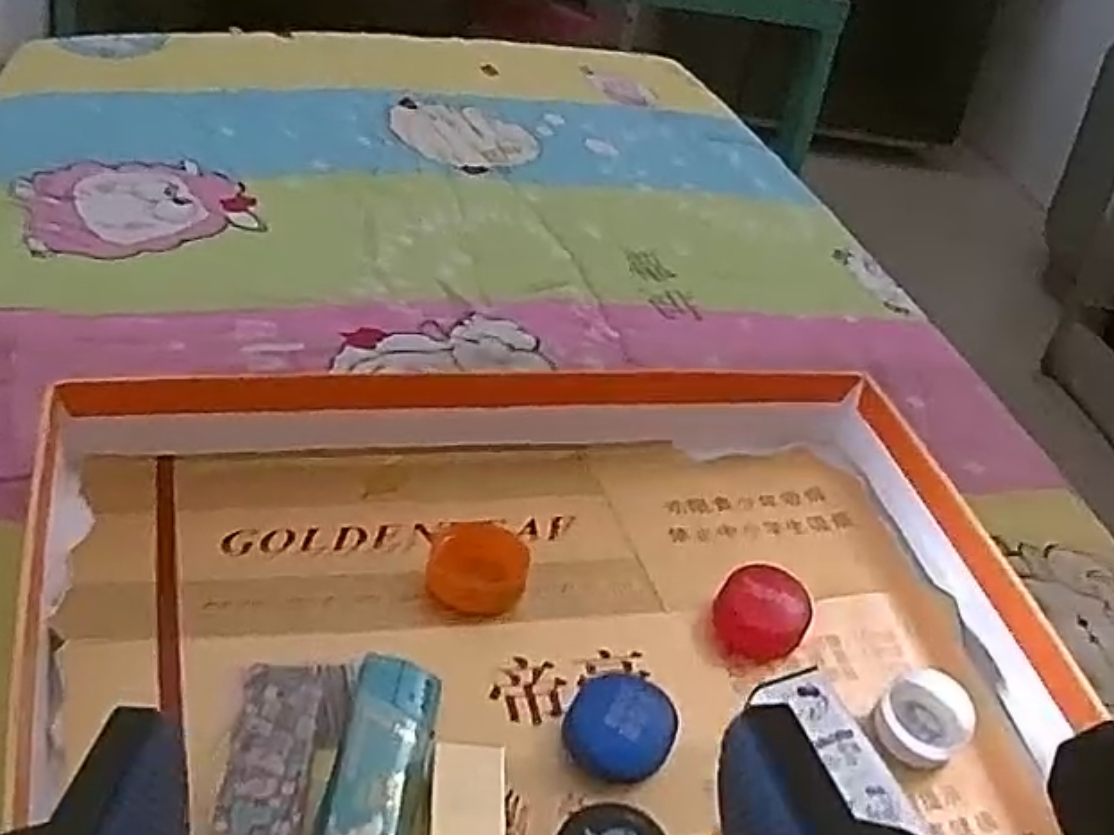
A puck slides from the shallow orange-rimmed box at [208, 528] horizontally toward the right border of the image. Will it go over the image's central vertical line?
Yes
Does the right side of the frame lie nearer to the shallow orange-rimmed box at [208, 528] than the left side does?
No
